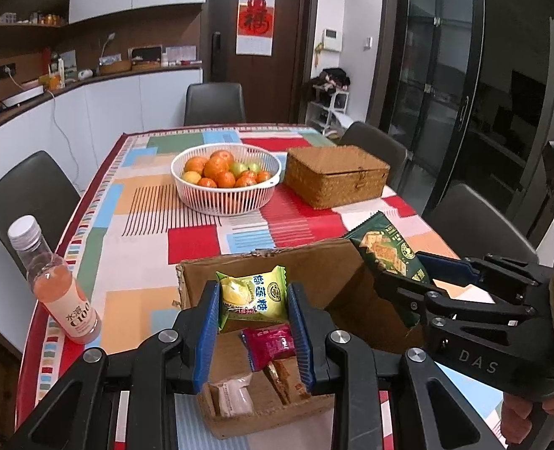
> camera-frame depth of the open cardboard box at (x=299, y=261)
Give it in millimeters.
269 mm.
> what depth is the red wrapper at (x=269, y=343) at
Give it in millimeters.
287 mm.
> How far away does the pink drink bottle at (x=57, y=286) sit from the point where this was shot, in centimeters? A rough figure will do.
21 cm.
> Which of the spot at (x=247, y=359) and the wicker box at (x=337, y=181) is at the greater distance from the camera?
The wicker box at (x=337, y=181).
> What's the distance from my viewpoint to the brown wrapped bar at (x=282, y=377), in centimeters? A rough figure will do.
26 cm.
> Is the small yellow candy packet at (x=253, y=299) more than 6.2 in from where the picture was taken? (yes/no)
No.
